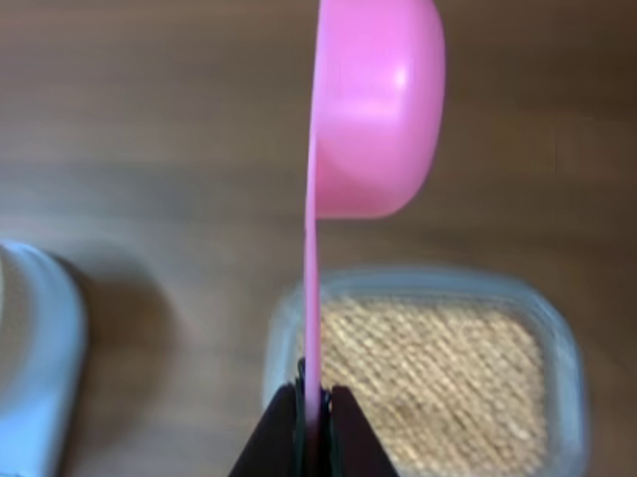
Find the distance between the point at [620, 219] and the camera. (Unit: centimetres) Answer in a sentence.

The point at [620, 219] lies at roughly 35.2 centimetres from the camera.

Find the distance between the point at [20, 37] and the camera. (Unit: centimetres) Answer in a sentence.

The point at [20, 37] lies at roughly 49.6 centimetres from the camera.

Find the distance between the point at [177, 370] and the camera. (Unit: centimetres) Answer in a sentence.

The point at [177, 370] lies at roughly 35.9 centimetres from the camera.

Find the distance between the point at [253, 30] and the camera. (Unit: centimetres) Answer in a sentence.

The point at [253, 30] lies at roughly 45.5 centimetres from the camera.

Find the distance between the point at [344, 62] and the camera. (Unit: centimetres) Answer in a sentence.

The point at [344, 62] lies at roughly 11.5 centimetres from the camera.

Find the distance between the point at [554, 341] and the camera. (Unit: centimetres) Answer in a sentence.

The point at [554, 341] lies at roughly 26.7 centimetres from the camera.

